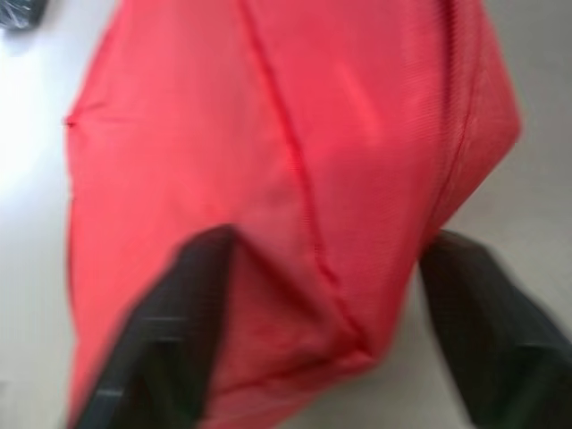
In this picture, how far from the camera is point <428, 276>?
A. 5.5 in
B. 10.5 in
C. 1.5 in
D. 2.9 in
D
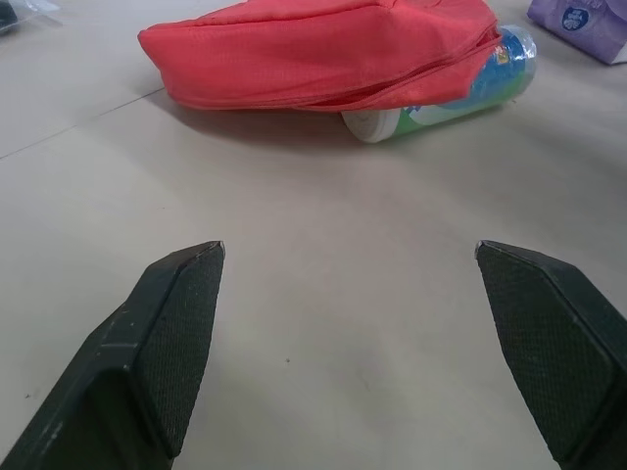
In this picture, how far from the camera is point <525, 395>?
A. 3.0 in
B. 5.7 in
A
